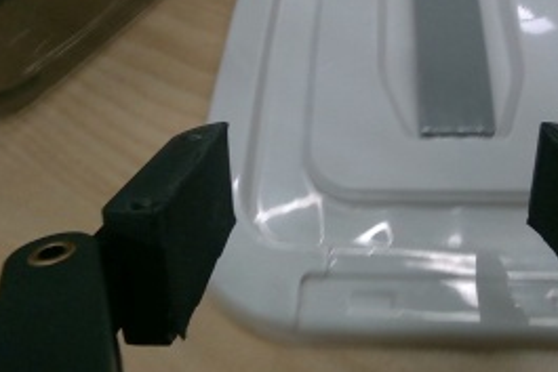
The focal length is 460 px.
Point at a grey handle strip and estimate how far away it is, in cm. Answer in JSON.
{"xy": [455, 101], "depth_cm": 16.5}
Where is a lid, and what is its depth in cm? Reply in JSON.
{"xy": [455, 15], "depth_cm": 19.3}
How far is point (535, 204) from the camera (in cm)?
9.4
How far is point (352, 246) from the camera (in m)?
0.13
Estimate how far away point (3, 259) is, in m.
0.15
